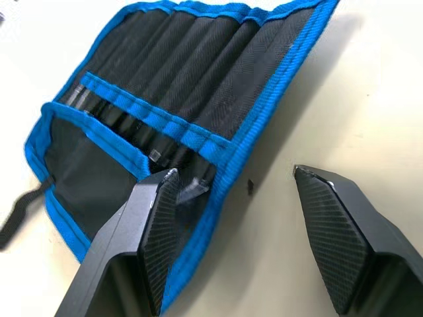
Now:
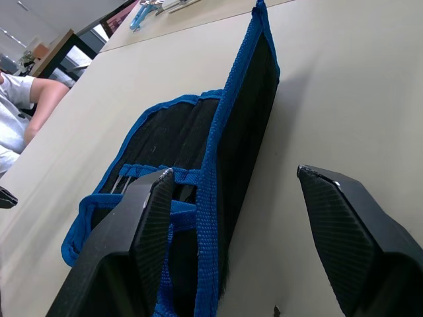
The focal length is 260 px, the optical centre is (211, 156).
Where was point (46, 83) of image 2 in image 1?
out of view
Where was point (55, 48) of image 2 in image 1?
out of view
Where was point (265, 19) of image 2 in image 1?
out of view
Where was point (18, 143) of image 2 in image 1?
out of view
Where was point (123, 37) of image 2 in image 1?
out of view
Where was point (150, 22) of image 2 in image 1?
out of view
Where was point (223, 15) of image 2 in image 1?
out of view
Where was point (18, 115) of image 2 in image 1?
out of view
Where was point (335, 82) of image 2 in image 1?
out of view
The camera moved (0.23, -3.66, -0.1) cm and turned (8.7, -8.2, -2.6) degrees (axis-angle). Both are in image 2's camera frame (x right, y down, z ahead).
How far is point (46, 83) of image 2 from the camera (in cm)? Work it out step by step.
Same point in image 1: out of view, so can't triangulate
Estimated depth ≈ 88.7 cm
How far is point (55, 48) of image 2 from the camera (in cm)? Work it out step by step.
Same point in image 1: out of view, so can't triangulate
Estimated depth ≈ 115.9 cm
